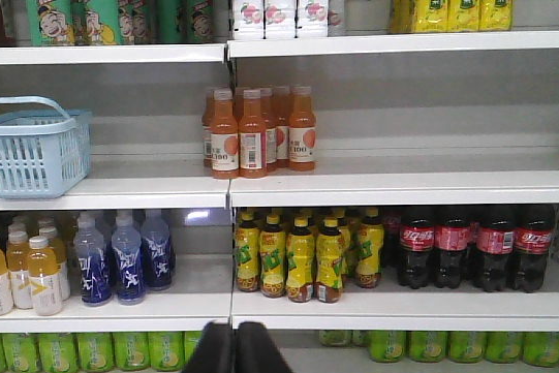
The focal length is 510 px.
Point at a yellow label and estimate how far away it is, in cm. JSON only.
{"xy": [491, 18], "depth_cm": 103.1}
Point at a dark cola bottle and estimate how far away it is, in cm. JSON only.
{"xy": [528, 262], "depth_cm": 121.6}
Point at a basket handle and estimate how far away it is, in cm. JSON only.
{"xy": [0, 100], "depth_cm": 99.9}
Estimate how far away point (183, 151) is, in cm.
140.6
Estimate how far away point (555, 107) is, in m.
1.326
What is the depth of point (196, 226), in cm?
149.7
